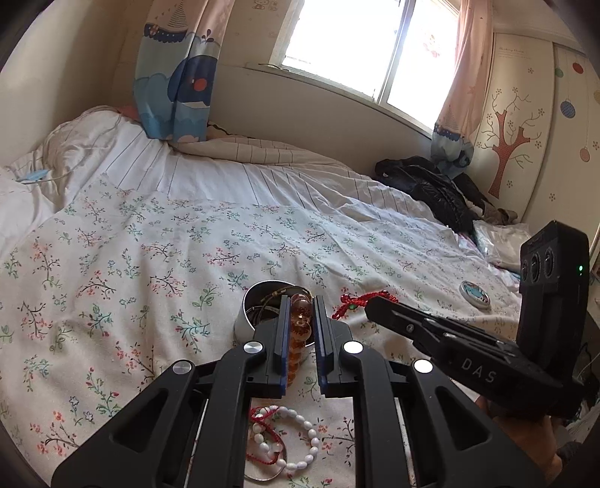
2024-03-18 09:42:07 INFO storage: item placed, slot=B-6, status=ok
### Straight-line distance, the round metal tin near (244, 315) to the floral bedspread near (150, 240)? Use inches. Number only.
9.8

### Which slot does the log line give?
The log line gives slot B-6.

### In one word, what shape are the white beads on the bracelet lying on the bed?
Round

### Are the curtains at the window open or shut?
Open

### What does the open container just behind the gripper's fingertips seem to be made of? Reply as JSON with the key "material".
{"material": "metal"}

